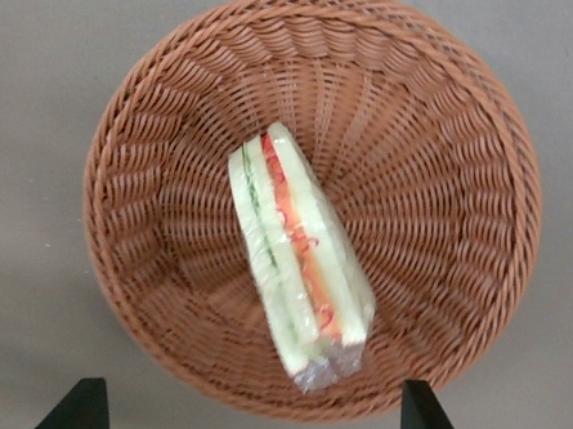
Which half of the photo could you skip when looking for the part of the basket @ (139, 157), left or right? right
Say the basket @ (139, 157) is blown rightward. Does it drift toward the edge or the middle of the image? the middle
